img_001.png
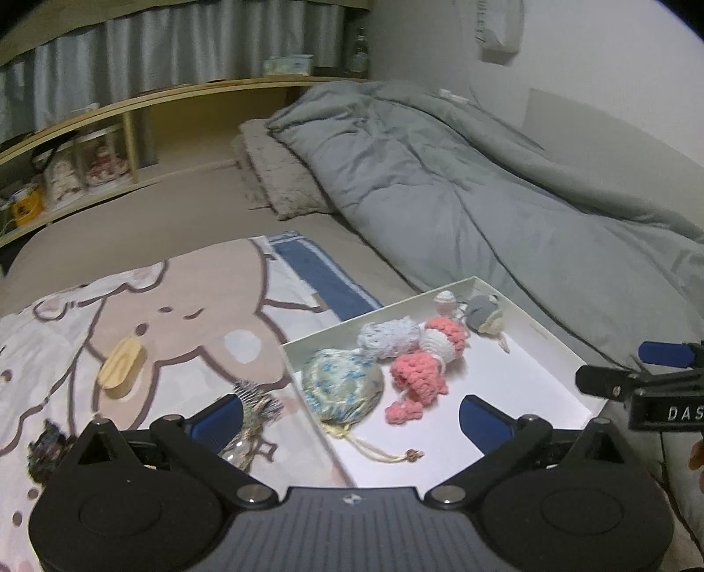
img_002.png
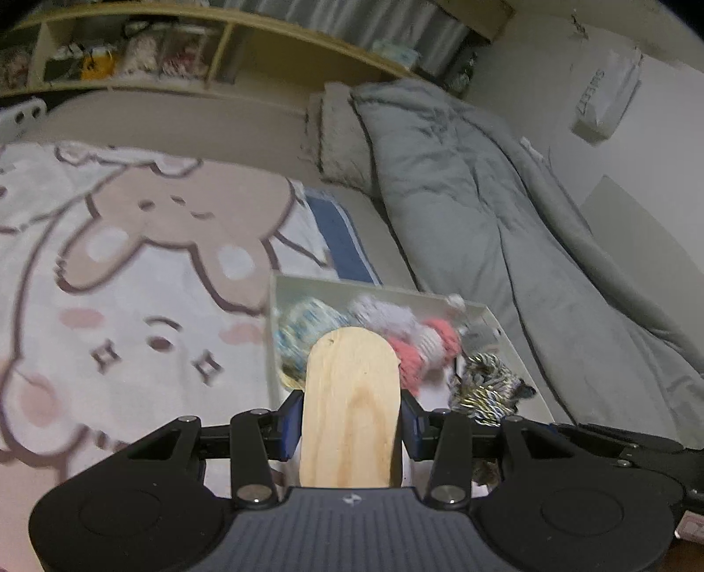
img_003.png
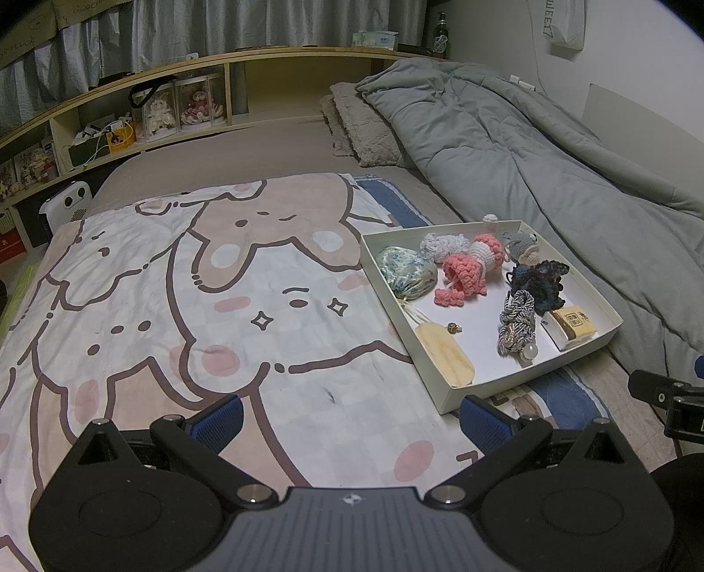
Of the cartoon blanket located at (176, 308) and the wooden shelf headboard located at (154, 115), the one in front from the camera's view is the cartoon blanket.
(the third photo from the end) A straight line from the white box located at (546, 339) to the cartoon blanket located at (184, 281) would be 561 millimeters long.
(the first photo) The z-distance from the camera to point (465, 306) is 480 millimeters.
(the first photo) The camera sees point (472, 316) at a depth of 435 millimeters.
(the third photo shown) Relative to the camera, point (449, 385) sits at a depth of 293 millimeters.
